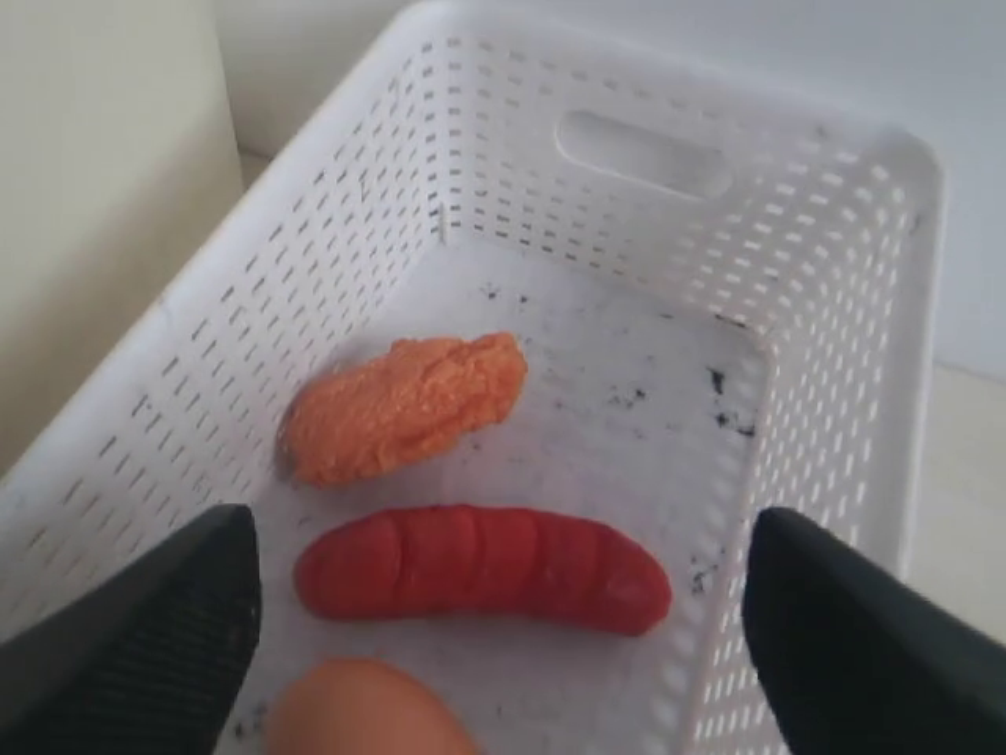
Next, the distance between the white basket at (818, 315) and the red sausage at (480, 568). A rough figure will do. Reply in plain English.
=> Straight line: 5 inches.
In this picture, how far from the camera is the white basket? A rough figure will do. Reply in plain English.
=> The depth is 9 inches.
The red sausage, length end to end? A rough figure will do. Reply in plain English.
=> I make the red sausage about 4 inches.
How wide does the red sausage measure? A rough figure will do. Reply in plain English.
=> Roughly 1 inch.
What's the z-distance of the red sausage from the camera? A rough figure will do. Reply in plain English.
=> 7 inches.
